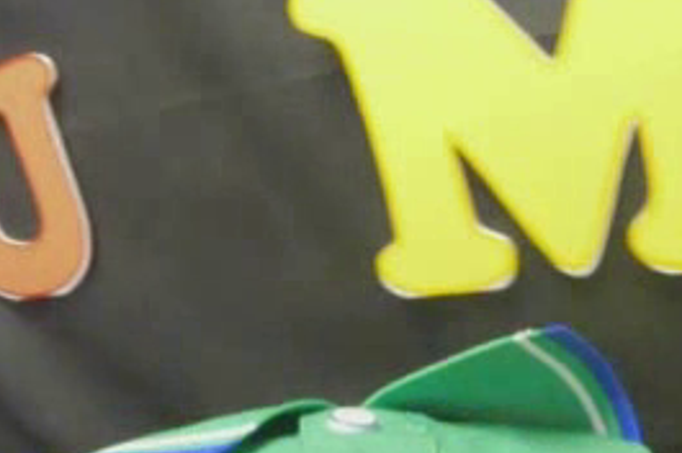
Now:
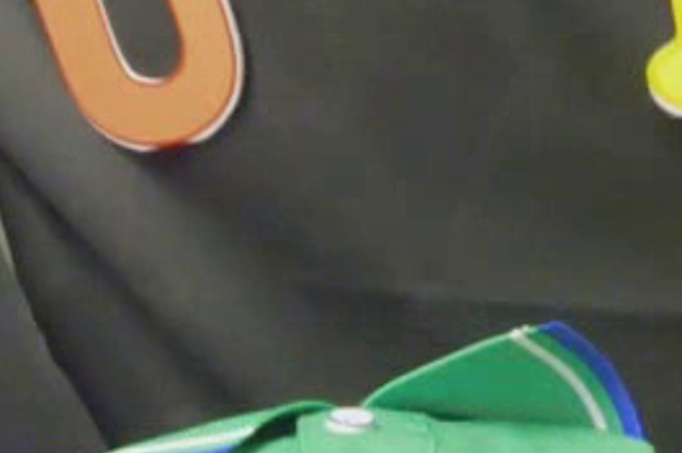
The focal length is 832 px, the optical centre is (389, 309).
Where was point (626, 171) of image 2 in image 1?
[375, 334]
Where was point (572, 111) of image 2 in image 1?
[335, 287]
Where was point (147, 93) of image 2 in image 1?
[16, 253]
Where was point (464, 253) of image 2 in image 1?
[261, 390]
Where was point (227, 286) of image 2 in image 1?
[85, 410]
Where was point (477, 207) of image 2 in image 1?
[267, 356]
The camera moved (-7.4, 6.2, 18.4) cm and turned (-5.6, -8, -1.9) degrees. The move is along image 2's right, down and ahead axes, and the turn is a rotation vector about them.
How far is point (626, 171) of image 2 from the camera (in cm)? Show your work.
Same point in image 1: (375, 334)
Lens distortion: too large to triangulate
Estimated depth ≈ 54.7 cm
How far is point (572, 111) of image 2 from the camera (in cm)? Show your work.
Same point in image 1: (335, 287)
Lens distortion: too large to triangulate
Estimated depth ≈ 54.3 cm
